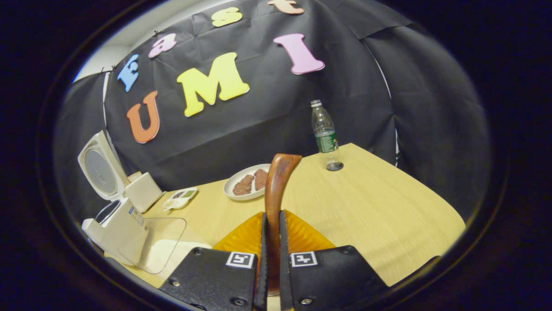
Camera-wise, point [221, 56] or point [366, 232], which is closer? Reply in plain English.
Point [366, 232] is the nearer one.
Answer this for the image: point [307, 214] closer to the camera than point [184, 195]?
yes
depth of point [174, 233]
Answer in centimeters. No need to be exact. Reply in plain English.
I'd estimate 28 cm.
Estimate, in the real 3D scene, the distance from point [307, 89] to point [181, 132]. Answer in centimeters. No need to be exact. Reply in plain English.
About 64 cm, straight-line.
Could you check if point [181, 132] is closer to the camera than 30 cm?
no
